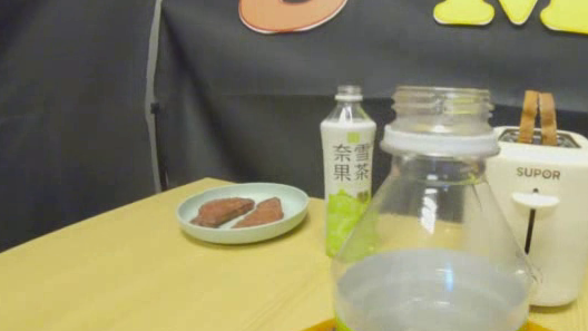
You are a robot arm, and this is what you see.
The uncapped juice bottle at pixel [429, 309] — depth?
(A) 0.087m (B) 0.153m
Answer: (A) 0.087m
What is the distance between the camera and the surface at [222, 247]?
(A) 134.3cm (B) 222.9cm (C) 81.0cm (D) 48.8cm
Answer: (D) 48.8cm
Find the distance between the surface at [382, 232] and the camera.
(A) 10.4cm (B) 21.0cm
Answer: (A) 10.4cm
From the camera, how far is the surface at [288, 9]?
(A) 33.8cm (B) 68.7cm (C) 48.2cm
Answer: (B) 68.7cm
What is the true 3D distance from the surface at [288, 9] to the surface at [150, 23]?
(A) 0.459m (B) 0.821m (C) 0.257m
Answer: (A) 0.459m
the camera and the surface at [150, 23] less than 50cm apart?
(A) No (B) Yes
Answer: (A) No
